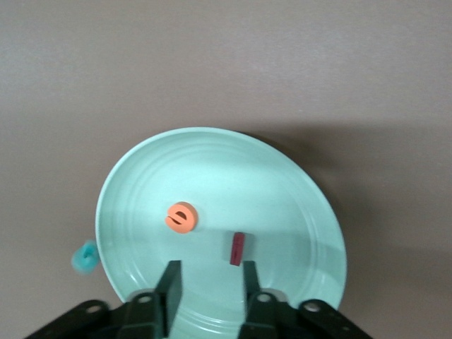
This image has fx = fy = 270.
Query: Is the gripper's aim off the small orange letter by no more than 2 inches? Return JSON.
Result: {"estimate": true}
Query: Along the hand's up/down axis, how far is the green plate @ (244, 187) from the gripper's pointing line, in inches? No need to be exact. Return JSON. Use signs: + is up.
Result: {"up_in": 2}
Query: How far forward, along the gripper's axis, is the small orange letter from the tips of the jaws, in inches? No need to be exact. Return JSON.
Result: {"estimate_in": 2}
Query: Still short of the green plate after the jaws advance 4 inches straight ahead? Return JSON.
Result: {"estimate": false}
